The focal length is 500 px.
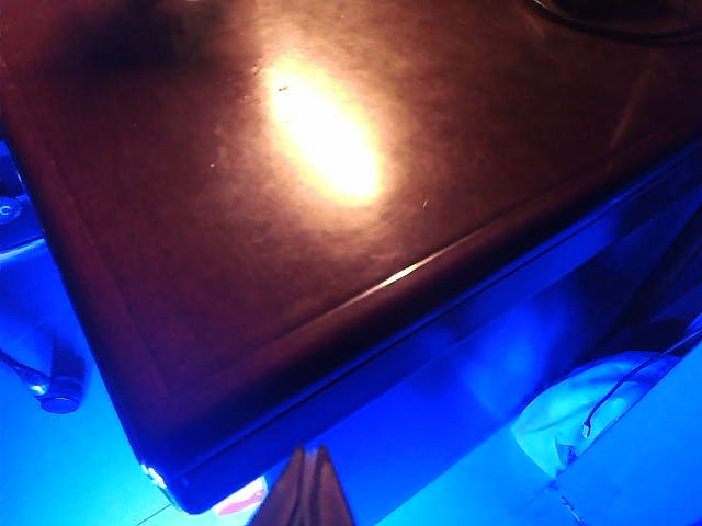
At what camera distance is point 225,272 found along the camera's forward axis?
19.1cm

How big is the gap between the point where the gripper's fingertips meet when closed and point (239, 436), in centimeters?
7.4

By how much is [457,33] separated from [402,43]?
4.1 centimetres

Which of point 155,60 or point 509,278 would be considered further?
point 155,60

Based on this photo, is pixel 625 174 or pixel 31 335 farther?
pixel 31 335

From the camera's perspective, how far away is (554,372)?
0.838 meters

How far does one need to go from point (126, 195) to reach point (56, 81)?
117 millimetres

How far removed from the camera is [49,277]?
44.70 inches

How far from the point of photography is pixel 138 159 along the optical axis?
236 millimetres

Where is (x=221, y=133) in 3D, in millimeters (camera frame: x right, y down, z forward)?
(-68, -64, 251)

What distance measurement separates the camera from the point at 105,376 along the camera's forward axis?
162mm

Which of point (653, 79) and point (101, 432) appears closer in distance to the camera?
point (653, 79)

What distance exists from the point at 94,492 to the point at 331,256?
1006 mm

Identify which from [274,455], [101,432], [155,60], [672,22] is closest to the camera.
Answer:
[274,455]

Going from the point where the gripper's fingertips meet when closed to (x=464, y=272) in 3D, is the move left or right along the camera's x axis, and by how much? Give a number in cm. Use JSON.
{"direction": "right", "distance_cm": 5.2}

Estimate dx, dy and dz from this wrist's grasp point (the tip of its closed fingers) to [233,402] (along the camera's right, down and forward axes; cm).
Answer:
(-3.1, 0.8, 6.4)

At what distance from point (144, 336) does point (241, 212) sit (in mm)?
67

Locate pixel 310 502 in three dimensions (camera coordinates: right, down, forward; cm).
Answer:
(-0.8, 3.9, 8.1)

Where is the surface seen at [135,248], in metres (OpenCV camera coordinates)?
(-0.088, -0.005, 0.199)

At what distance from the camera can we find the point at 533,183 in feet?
0.760

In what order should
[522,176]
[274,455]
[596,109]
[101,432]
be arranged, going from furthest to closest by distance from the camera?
[101,432], [596,109], [522,176], [274,455]

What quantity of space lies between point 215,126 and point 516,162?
15.1cm

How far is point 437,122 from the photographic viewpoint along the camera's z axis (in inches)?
10.31

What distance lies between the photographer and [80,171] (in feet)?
0.753

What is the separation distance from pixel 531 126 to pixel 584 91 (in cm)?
5.3

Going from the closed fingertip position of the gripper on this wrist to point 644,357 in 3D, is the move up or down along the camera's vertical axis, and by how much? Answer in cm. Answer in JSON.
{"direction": "down", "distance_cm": 12.7}

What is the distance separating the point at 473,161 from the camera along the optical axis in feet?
0.790
